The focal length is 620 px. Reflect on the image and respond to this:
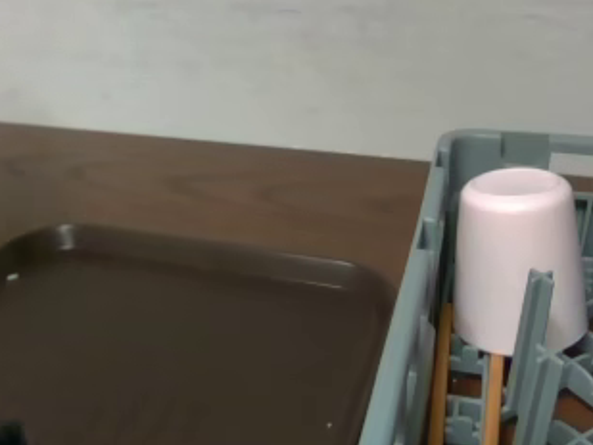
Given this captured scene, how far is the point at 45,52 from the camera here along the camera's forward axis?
71.5cm

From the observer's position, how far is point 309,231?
0.509 metres

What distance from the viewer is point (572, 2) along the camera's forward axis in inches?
20.61

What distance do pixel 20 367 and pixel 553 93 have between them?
484mm

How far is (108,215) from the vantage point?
547mm

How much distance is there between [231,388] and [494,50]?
391mm

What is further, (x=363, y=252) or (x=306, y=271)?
(x=363, y=252)

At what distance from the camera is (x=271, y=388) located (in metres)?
0.348

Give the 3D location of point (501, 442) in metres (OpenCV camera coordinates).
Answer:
(0.102, 0.109, 0.299)

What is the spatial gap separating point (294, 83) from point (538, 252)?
15.03 inches

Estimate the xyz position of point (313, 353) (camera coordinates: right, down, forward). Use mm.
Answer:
(11, 79, 371)

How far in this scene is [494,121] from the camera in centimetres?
58.9

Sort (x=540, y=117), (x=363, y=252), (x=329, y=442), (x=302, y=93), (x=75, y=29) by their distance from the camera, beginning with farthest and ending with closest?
(x=75, y=29) > (x=302, y=93) > (x=540, y=117) > (x=363, y=252) > (x=329, y=442)

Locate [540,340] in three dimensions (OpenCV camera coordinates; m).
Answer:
(0.116, 0.056, 0.289)

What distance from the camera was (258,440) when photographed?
315 mm

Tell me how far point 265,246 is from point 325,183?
150mm

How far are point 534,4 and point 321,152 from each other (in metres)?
0.246

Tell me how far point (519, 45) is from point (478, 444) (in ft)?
1.270

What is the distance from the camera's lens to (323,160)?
0.637 meters

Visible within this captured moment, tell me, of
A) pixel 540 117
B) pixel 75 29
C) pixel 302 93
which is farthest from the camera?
pixel 75 29

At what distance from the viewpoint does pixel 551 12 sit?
1.744 feet

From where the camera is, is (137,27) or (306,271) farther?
(137,27)

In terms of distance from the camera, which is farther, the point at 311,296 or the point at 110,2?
the point at 110,2
